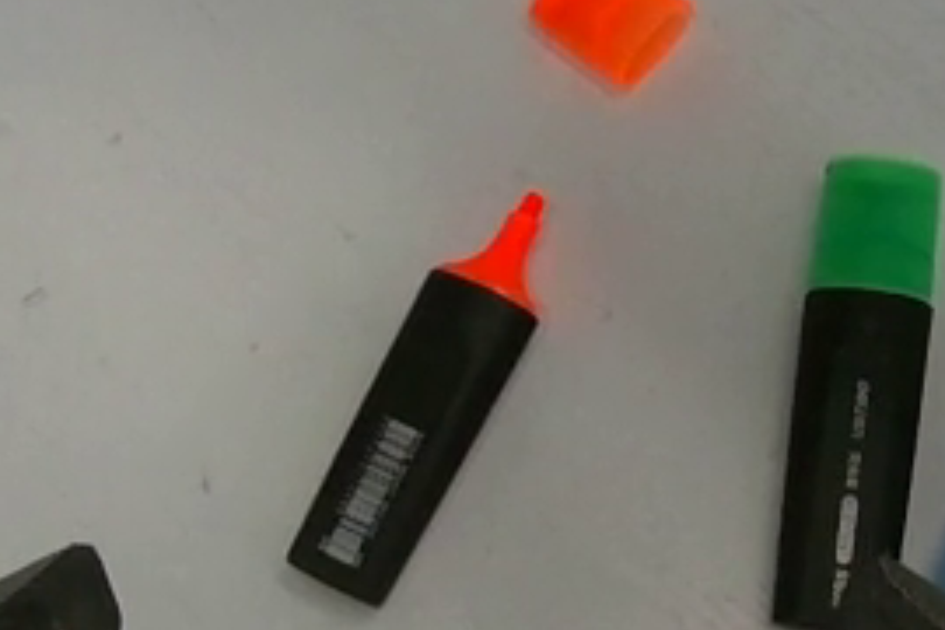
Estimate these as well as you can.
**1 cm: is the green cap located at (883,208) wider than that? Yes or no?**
yes

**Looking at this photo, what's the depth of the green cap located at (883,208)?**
29.9 cm

